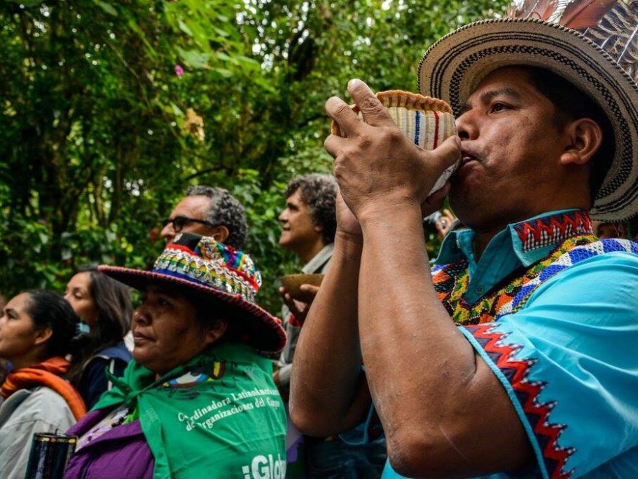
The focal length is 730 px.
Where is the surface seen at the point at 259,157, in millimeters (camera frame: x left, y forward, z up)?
(808, 9894, 1112)

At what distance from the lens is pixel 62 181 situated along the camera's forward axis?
8.37m

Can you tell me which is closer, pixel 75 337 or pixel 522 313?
pixel 522 313

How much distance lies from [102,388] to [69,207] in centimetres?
479

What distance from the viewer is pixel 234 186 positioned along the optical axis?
7745mm

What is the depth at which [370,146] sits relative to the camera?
1348 millimetres

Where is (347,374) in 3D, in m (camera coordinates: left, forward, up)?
(-0.06, 1.61, -0.30)

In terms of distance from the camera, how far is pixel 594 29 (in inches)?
65.0

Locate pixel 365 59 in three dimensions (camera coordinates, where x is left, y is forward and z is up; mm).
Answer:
(-581, 9175, 2255)

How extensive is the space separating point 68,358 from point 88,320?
0.31 meters

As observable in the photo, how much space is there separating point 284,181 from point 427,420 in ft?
25.4

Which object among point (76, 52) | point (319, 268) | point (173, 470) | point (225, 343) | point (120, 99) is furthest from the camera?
point (120, 99)

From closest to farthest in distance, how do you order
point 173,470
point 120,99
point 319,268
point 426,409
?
point 426,409
point 173,470
point 319,268
point 120,99

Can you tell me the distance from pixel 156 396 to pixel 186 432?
0.24 metres

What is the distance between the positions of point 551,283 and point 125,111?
7.40m

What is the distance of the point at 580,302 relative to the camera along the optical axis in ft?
4.09

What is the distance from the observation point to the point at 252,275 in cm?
364

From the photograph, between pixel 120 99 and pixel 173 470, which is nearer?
pixel 173 470

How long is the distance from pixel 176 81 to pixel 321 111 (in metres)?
2.77

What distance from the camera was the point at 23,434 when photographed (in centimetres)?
350

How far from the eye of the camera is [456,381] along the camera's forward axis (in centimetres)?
113

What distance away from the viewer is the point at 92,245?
6.95 m

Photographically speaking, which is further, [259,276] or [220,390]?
[259,276]
